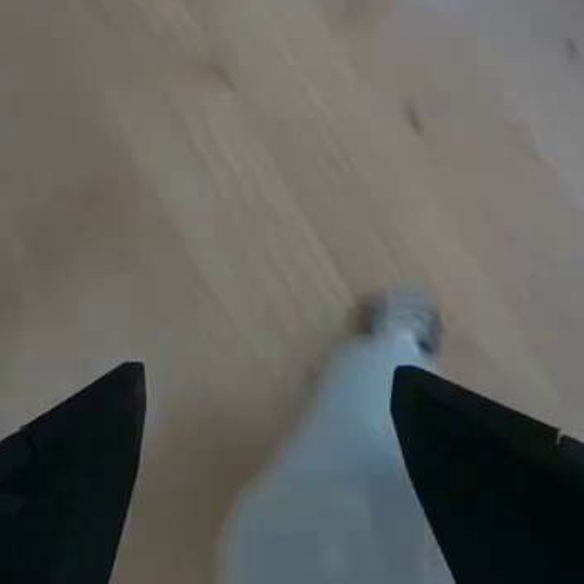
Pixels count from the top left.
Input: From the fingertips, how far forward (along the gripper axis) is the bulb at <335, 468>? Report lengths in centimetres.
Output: 2.9 cm
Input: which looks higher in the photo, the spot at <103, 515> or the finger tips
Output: the finger tips
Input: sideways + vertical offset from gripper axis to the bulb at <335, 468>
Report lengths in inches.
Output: right: 0.9 in, then down: 1.8 in
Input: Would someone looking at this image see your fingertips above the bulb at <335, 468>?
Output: yes
